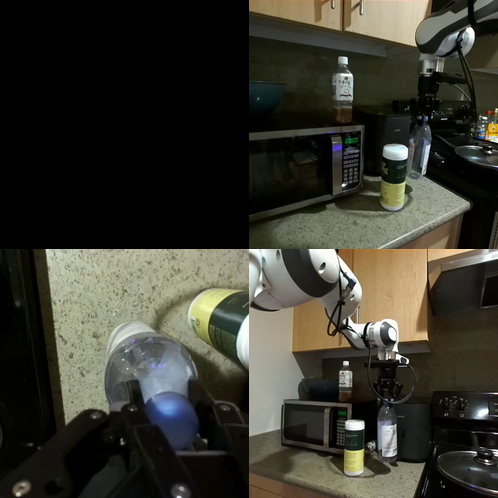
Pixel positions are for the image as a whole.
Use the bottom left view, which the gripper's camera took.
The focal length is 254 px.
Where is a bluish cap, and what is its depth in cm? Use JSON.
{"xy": [172, 418], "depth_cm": 14.1}
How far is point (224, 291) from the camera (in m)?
0.350
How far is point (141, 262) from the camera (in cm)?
39.8
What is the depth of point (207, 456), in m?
0.096
